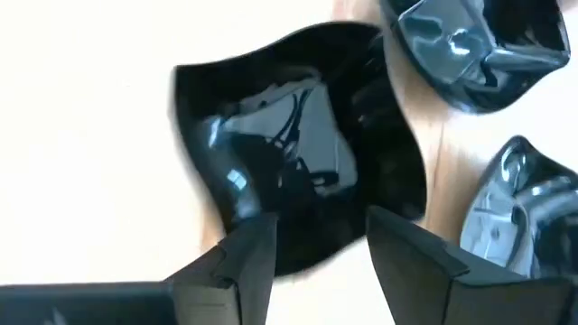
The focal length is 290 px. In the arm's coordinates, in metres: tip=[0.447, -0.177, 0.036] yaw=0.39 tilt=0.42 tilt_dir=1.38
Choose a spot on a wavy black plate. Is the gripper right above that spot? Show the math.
Wavy black plate: pixel (298, 171)
Where the gripper would land: (297, 205)
Offset right in the image: about 0.000 m
Offset up in the image: about 0.016 m
Image right, in the arm's axes = (cos(yaw), sin(yaw)) = (cos(0.39), sin(0.39)) = (0.925, 0.380)
Image up, in the arm's axes = (-sin(yaw), cos(yaw)) = (-0.380, 0.925)
Move = offset right * image right + offset up * image up = 0.000 * (0.925, 0.380) + 0.016 * (-0.380, 0.925) = (-0.006, 0.015) m
Target = tip + move = (0.447, -0.177) + (-0.006, 0.015) = (0.441, -0.162) m
Length of the move = sqrt((-0.006)^2 + 0.015^2) = 0.016 m
Lined up (within 0.02 m)? 0.016 < 0.02, so yes
